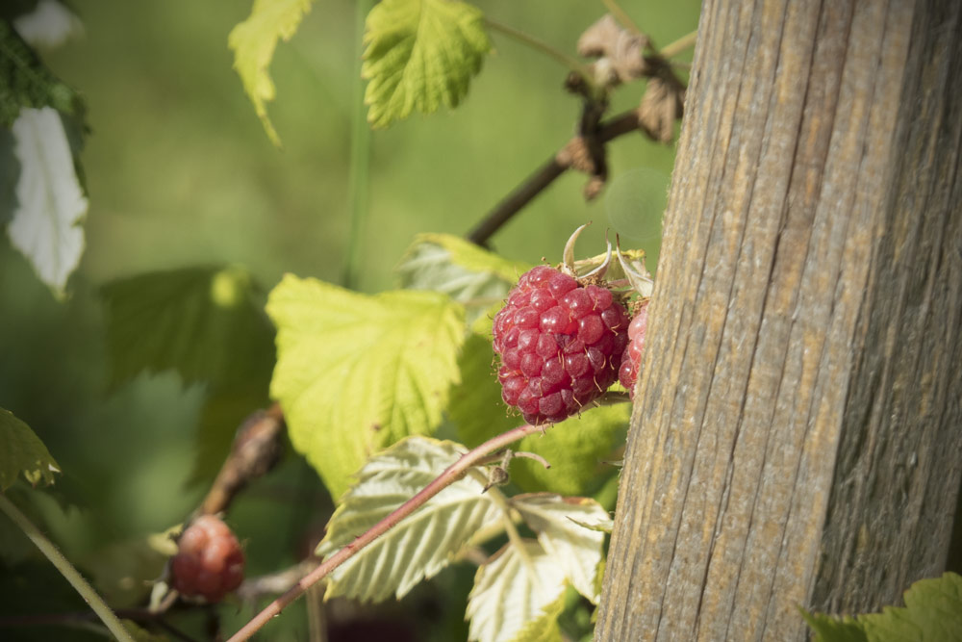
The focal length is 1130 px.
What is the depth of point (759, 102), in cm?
12.5
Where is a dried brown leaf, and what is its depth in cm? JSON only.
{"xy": [661, 108], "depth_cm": 21.1}
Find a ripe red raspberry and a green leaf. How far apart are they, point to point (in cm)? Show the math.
Ripe red raspberry: at (557, 345), depth ≈ 14.6 cm
Green leaf: at (360, 369), depth ≈ 19.2 cm
Difference across the image ≈ 3.1 cm
Depth difference = 19.2 − 14.6 = 4.6 cm
Total distance = √(difference across the image² + depth difference²) = √(3.1² + 4.6²) = 5.5 cm
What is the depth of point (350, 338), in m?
0.197
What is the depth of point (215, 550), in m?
0.201
